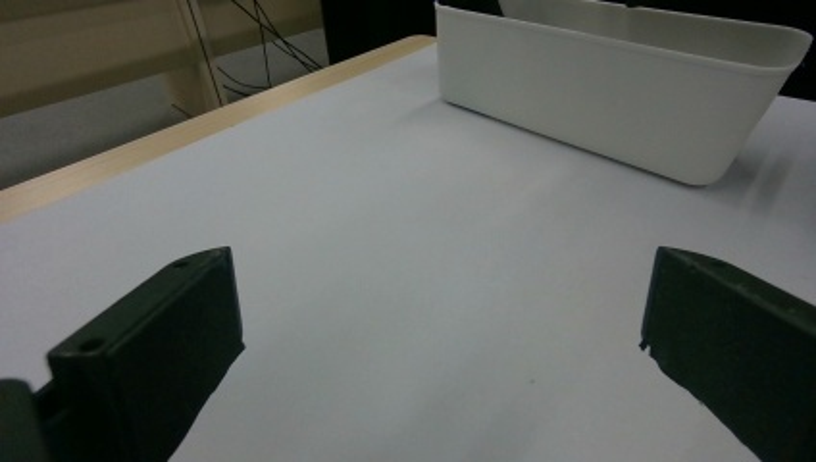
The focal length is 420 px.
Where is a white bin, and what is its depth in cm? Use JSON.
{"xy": [647, 83], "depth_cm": 30.0}
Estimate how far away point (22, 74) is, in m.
1.21
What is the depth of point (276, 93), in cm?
52.0
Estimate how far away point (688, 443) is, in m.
0.18
